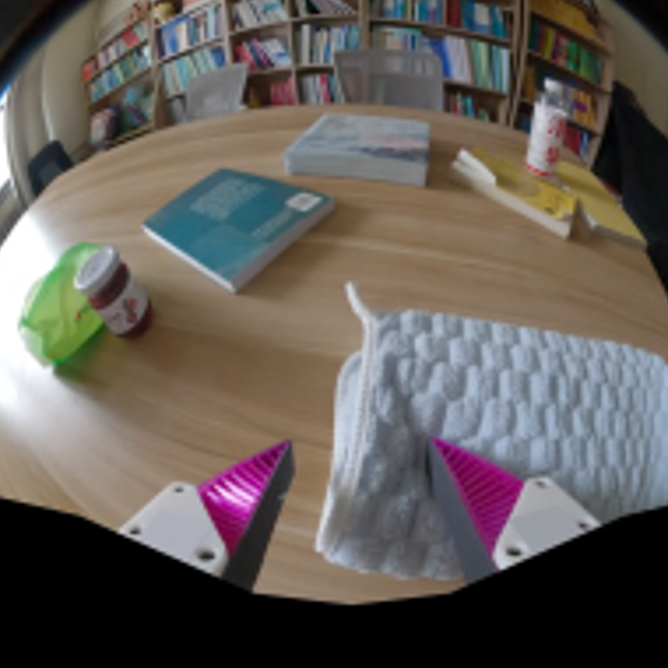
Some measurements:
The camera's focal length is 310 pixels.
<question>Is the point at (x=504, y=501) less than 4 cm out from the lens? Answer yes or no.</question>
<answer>no</answer>
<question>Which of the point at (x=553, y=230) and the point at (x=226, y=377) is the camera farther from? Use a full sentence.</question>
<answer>Of the two, the point at (x=553, y=230) and the point at (x=226, y=377), the farther is the point at (x=553, y=230).</answer>
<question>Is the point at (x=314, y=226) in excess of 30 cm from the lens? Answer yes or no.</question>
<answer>yes</answer>
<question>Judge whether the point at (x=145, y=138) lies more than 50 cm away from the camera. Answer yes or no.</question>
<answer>yes</answer>
